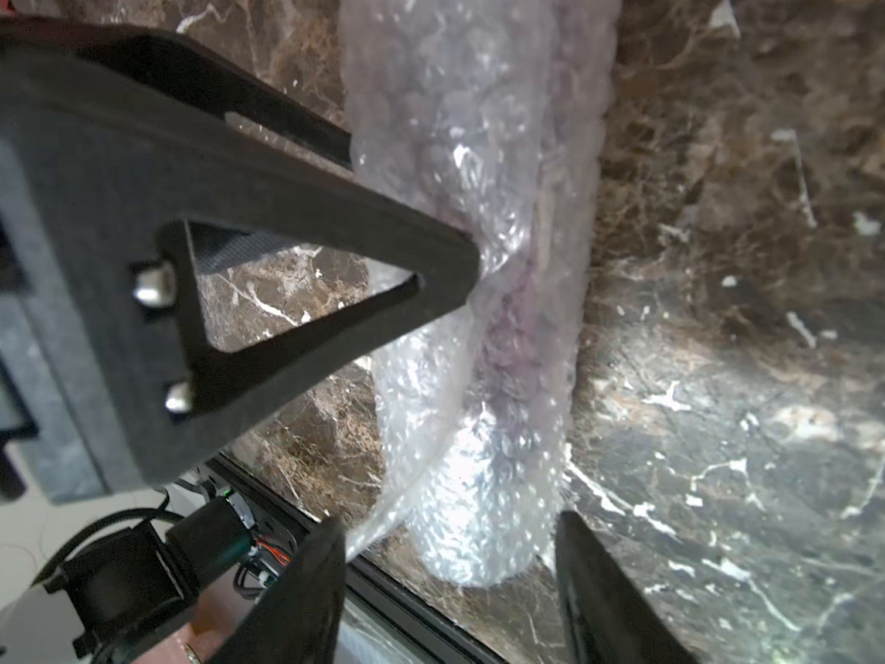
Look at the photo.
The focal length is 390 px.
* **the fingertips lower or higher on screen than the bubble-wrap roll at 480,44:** lower
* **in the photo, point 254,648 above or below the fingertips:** below
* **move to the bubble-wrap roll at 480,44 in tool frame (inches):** 0.2 right, then 3.9 up, then 1.6 forward
